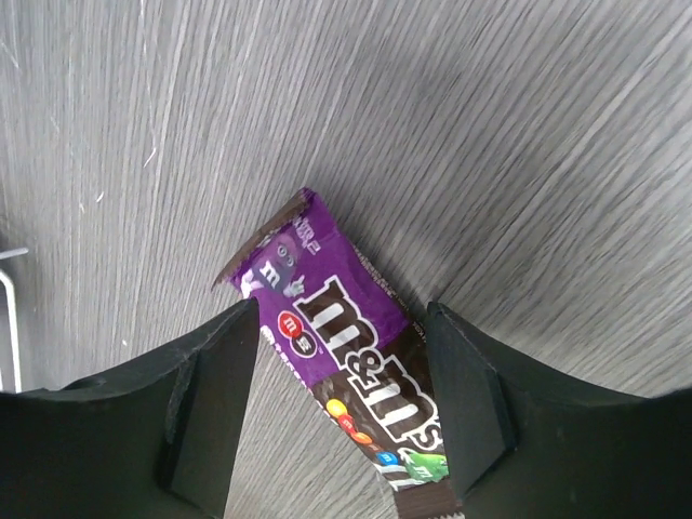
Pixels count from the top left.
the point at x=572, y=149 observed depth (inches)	4
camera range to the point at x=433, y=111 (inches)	5
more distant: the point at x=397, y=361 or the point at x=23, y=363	point at x=23, y=363
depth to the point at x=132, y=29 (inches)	6
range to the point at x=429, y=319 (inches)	5
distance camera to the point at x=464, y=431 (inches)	4
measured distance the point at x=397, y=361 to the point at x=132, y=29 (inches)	6
